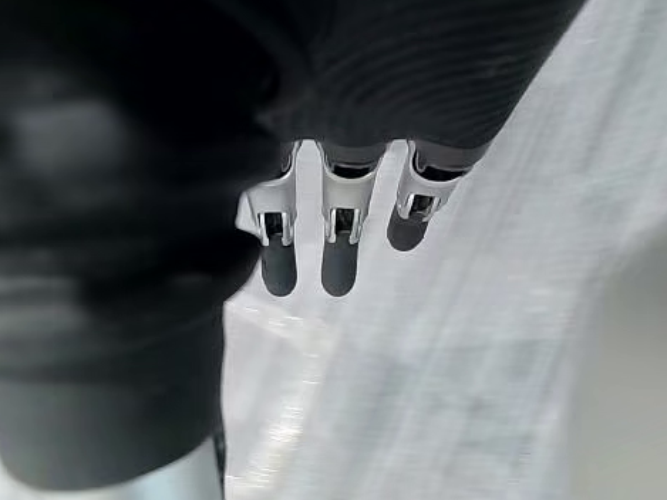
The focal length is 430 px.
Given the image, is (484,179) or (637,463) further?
(484,179)

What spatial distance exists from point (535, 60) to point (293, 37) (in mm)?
41

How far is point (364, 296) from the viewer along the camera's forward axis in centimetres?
57.0

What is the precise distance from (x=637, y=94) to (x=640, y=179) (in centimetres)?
10.4

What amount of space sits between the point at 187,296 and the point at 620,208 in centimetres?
56.1

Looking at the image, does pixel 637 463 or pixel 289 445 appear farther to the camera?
pixel 289 445

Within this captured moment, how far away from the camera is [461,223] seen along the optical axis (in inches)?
21.68

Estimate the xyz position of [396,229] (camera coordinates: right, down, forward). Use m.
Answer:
(0.023, -0.007, 0.160)

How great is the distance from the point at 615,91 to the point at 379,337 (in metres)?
0.399

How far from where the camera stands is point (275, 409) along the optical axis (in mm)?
574

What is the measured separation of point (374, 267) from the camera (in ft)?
1.891

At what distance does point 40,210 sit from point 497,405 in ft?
1.704

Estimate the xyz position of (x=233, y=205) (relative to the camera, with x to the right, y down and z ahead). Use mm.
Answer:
(-13, -6, 58)

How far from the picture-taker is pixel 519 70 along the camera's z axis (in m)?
0.074

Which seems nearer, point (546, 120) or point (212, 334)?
point (212, 334)

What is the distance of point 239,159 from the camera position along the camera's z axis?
0.055 meters

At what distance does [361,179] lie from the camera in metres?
0.125

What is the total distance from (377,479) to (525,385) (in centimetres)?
20.7

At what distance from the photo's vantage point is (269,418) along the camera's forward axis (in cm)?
57.5

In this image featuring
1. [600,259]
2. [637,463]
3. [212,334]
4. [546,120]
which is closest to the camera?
[212,334]

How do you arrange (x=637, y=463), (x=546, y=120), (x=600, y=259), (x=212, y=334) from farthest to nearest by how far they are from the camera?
1. (x=546, y=120)
2. (x=600, y=259)
3. (x=637, y=463)
4. (x=212, y=334)

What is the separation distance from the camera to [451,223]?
0.555 m

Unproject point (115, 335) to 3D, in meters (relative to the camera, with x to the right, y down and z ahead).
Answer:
(-0.024, 0.009, 0.045)
